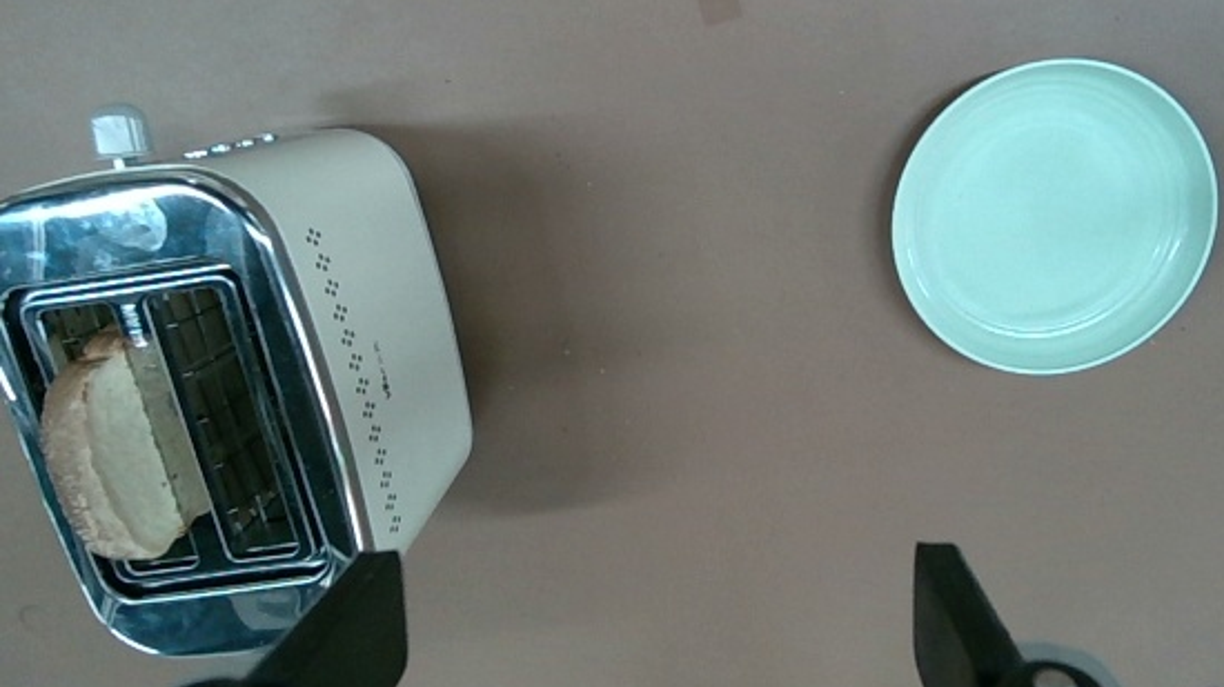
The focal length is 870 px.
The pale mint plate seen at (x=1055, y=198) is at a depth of 54.3 centimetres.
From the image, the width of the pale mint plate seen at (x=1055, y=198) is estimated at 20.1 centimetres.
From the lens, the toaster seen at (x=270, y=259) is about 38.5 centimetres away.
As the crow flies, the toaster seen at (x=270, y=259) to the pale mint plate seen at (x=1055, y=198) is 44.4 centimetres.
